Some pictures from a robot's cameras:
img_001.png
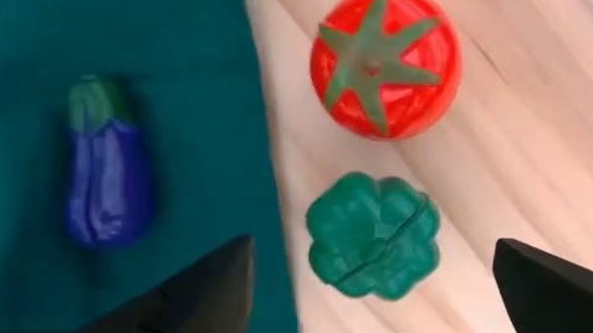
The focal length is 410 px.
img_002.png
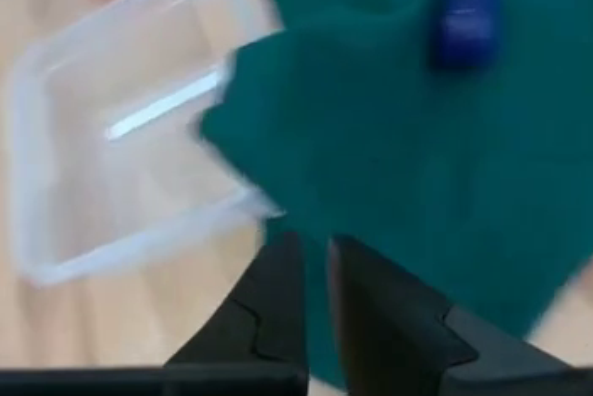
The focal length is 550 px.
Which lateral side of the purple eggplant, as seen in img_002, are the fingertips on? Left.
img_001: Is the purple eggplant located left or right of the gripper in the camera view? Left.
